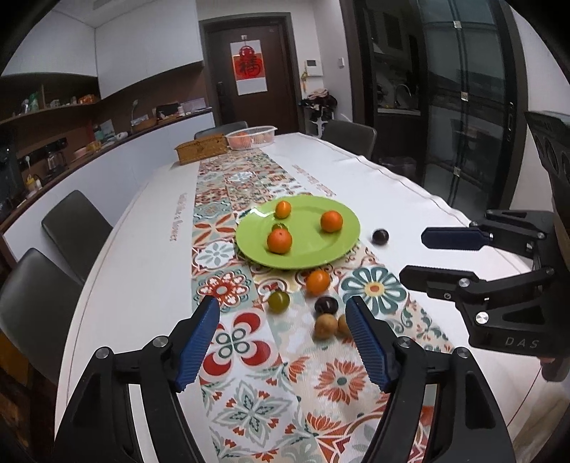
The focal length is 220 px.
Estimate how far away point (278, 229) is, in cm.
35.1
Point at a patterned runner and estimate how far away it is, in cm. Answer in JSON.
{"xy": [246, 402], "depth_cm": 18.0}
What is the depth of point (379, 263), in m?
0.315
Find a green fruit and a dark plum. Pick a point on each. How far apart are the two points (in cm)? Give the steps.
Green fruit: at (278, 301), depth ≈ 26.1 cm
Dark plum: at (326, 305), depth ≈ 24.6 cm
Difference across the image ≈ 5.7 cm
Depth difference = 26.1 - 24.6 = 1.5 cm
Distance = √(difference across the image² + depth difference²) = √(5.7² + 1.5²) = 5.9 cm
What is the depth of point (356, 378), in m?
0.188
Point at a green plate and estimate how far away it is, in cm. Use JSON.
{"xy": [306, 249], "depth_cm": 35.5}
